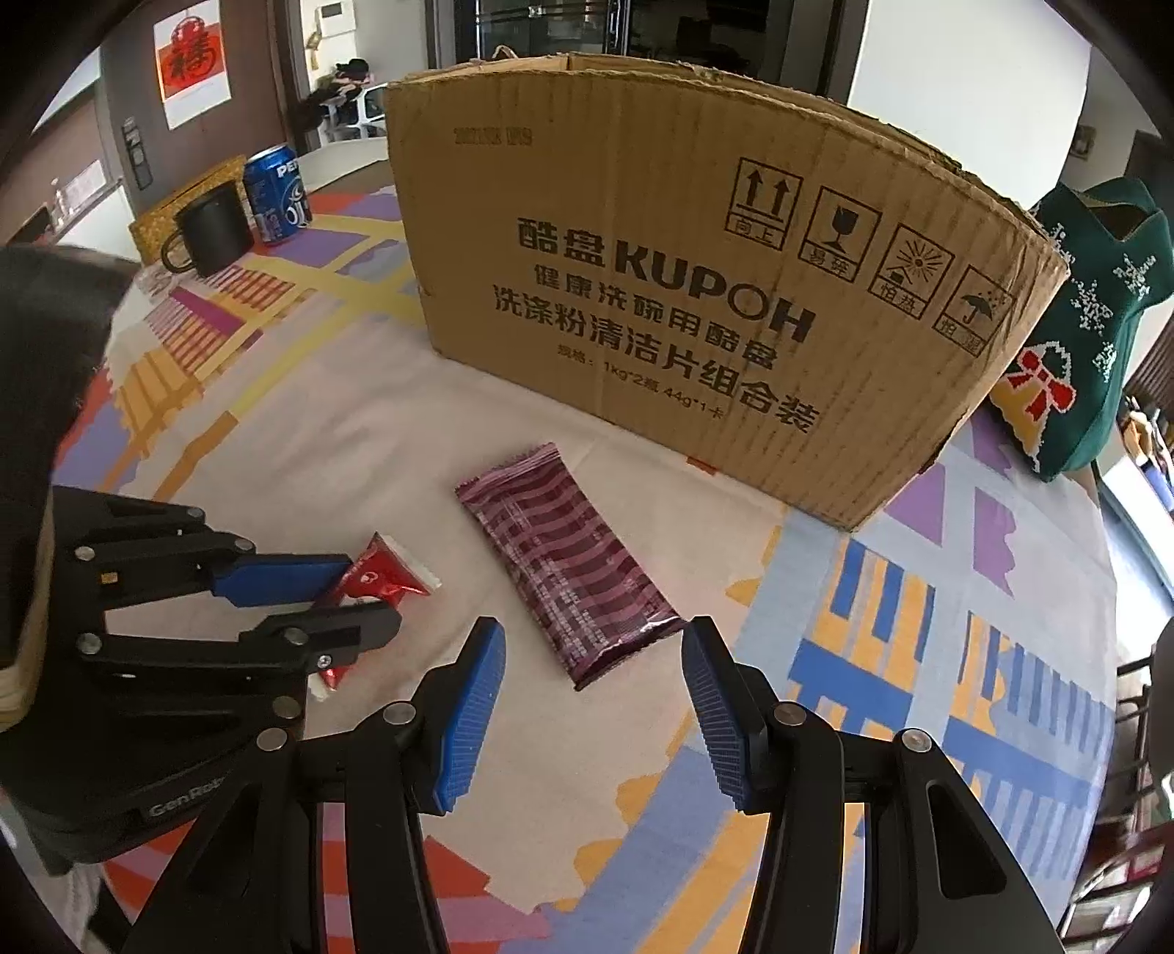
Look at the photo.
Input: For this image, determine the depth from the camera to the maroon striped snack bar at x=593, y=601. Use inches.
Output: The range from the camera to the maroon striped snack bar at x=593, y=601 is 6.1 in.
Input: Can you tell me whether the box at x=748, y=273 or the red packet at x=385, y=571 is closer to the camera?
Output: Of the box at x=748, y=273 and the red packet at x=385, y=571, nearest the camera position is the box.
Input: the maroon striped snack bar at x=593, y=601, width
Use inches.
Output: The width of the maroon striped snack bar at x=593, y=601 is 1.6 in.
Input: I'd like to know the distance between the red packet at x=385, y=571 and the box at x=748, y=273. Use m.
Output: The straight-line distance between the red packet at x=385, y=571 and the box at x=748, y=273 is 0.152 m.
